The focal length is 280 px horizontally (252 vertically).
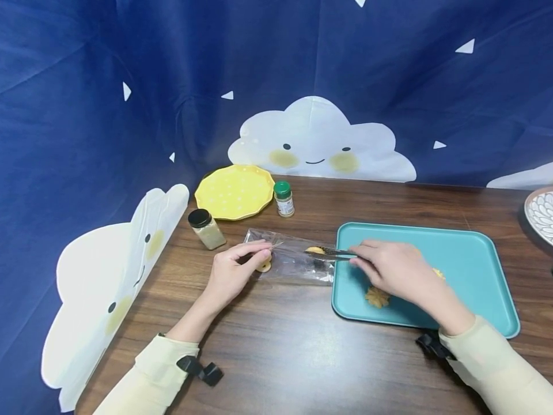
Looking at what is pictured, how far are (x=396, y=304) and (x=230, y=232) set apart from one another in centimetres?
38.7

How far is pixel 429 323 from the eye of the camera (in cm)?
43.7

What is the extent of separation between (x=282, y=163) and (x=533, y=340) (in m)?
0.61

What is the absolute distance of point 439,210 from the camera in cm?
59.5

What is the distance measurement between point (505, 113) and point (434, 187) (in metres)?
0.24

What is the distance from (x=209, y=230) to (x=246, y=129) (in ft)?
0.89

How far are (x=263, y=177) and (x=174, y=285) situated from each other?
34.1 centimetres

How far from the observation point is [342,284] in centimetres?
51.3

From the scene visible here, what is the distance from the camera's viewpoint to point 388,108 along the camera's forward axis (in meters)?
0.49

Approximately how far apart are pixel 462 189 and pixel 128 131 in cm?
69.6

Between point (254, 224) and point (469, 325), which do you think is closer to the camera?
point (469, 325)

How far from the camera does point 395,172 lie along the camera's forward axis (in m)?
0.63

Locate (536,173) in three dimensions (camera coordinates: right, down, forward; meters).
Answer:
(0.591, -0.086, 0.578)

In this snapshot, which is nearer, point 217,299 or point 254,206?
point 217,299

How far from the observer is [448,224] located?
569 mm

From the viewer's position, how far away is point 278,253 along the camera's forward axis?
58.2cm

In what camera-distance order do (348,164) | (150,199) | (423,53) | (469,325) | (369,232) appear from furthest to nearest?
(348,164) → (369,232) → (150,199) → (423,53) → (469,325)

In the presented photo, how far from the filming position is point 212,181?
2.421 feet

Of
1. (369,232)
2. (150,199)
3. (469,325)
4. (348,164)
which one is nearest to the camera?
(469,325)

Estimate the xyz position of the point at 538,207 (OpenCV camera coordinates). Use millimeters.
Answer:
(566, 1, 549)

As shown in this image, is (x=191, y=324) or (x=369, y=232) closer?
(x=191, y=324)

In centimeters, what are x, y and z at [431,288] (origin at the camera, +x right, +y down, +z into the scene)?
(21.0, 12.2, 35.6)

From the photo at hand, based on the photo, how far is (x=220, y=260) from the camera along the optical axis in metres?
0.50
